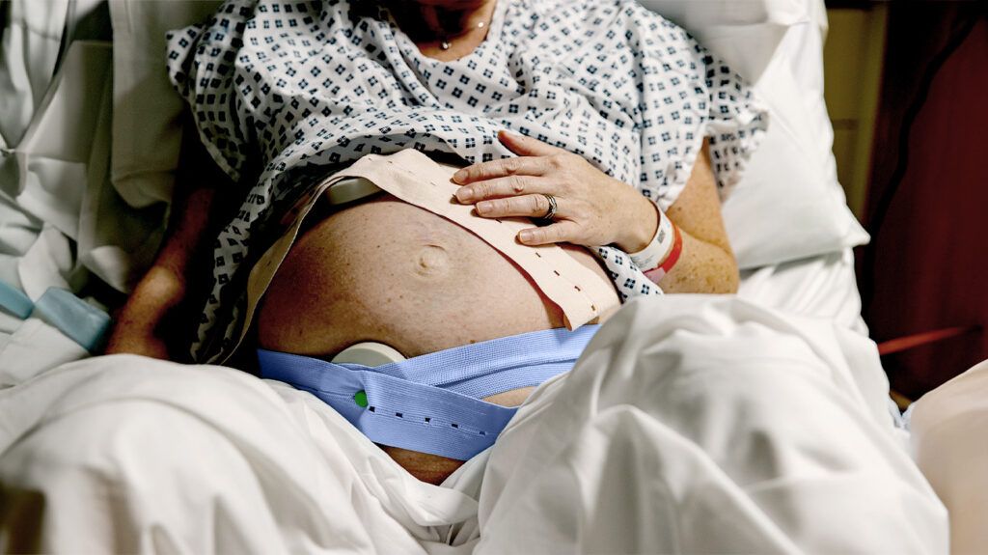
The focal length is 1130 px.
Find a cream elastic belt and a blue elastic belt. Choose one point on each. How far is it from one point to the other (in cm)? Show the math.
Cream elastic belt: pixel (442, 203), depth ≈ 106.4 cm
Blue elastic belt: pixel (435, 388), depth ≈ 98.1 cm
Gap across the image ≈ 16.7 cm
Depth gap = 106.4 - 98.1 = 8.3 cm
Distance = sqrt(gap across the image^2 + depth gap^2) = sqrt(16.7^2 + 8.3^2) = 18.6 cm
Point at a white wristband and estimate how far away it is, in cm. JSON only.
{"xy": [656, 245], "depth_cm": 115.5}
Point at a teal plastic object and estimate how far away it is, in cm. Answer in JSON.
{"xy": [73, 318], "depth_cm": 119.1}
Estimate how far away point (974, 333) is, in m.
1.52
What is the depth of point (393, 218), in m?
1.05
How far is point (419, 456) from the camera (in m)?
1.00
